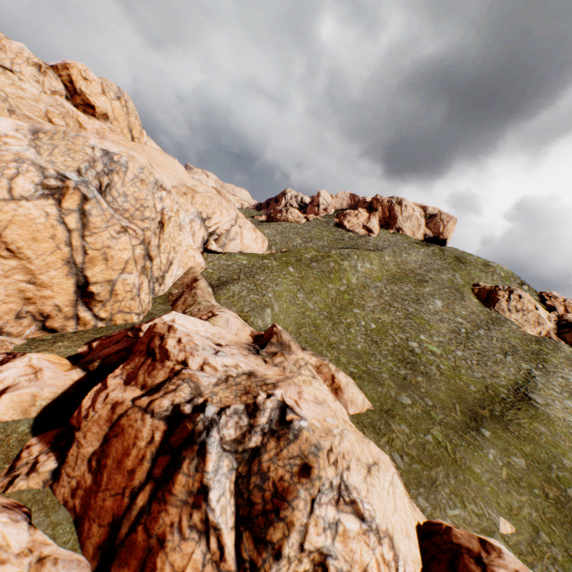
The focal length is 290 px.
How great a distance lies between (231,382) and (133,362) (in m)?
6.34

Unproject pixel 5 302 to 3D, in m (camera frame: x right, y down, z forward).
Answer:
(-19.10, 1.13, 19.50)

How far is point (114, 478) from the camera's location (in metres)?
11.8

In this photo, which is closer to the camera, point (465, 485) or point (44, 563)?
point (44, 563)

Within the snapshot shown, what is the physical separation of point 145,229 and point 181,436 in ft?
64.8

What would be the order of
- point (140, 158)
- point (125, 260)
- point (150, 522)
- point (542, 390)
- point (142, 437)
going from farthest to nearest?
point (542, 390) → point (140, 158) → point (125, 260) → point (142, 437) → point (150, 522)

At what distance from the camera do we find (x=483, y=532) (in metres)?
16.3

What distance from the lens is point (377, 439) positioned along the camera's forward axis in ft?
69.3

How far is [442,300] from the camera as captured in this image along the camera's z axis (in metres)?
53.2

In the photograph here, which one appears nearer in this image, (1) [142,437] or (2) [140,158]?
(1) [142,437]

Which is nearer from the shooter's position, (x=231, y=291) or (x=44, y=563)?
(x=44, y=563)

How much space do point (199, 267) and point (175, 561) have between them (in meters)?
31.5

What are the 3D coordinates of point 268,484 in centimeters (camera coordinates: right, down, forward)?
(-68, 775, 1115)

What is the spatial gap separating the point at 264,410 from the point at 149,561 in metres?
6.19

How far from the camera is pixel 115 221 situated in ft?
75.3

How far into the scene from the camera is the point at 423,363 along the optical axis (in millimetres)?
34156

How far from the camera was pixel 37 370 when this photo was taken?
17266 mm

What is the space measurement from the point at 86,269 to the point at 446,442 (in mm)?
30989

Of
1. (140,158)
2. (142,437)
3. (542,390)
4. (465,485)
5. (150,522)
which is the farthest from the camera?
(542,390)

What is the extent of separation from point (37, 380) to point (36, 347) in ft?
16.0

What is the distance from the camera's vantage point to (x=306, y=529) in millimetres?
10156

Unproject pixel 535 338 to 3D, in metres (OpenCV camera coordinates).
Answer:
(41.73, 8.74, 47.78)

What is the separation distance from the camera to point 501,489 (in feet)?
63.8
